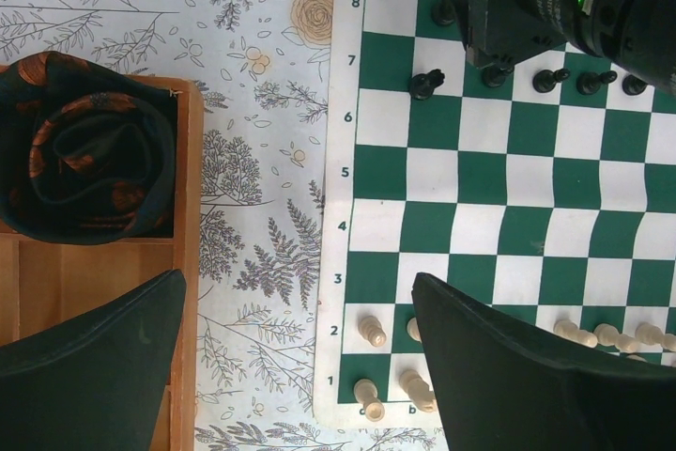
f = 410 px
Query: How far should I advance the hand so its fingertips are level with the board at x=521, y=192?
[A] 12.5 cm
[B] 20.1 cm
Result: [A]
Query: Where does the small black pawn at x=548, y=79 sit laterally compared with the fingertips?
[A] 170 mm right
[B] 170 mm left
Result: [A]
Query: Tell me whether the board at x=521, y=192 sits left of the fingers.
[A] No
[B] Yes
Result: [A]
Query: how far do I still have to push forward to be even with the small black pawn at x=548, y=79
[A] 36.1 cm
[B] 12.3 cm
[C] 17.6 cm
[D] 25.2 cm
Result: [C]
